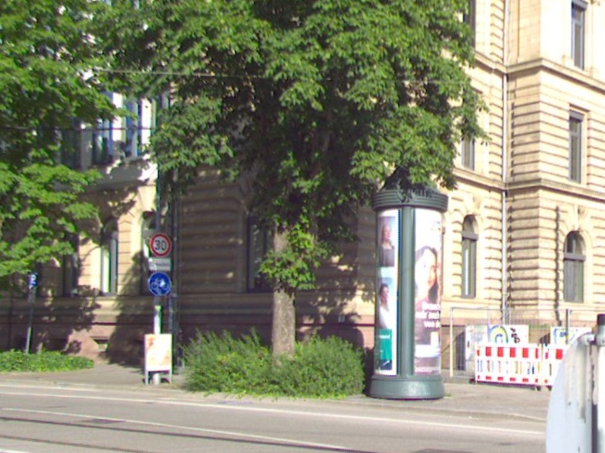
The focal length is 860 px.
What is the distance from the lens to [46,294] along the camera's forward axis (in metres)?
35.7

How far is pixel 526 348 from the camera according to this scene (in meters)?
25.0

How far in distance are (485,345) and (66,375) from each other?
12773 millimetres

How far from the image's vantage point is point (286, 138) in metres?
19.6

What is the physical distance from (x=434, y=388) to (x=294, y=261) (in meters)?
4.39

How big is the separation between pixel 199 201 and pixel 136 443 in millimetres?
19200

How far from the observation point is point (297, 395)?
18611mm

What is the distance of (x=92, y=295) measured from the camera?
34.1 meters

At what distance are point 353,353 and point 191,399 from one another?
3.84m

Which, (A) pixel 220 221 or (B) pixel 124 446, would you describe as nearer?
(B) pixel 124 446

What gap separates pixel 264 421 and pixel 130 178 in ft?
65.1

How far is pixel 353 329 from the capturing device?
83.4 ft

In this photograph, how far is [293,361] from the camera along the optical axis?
18936 millimetres

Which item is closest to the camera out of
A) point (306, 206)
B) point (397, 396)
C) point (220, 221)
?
point (397, 396)

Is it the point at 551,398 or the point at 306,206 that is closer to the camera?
the point at 551,398

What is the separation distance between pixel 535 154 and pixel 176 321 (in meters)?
14.4

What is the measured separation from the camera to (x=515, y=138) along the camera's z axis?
32851 millimetres

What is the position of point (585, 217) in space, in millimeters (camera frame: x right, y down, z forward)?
(11197, -410, 33132)

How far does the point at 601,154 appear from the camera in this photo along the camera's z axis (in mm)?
34810

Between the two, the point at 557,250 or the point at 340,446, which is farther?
the point at 557,250

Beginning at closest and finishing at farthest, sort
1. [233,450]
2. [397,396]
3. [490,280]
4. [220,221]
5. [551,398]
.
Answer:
[233,450] → [397,396] → [551,398] → [220,221] → [490,280]

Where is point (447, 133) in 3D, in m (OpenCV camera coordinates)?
(3.64, -2.27, 21.50)

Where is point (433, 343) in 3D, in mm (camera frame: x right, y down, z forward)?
(2795, 2415, 18095)
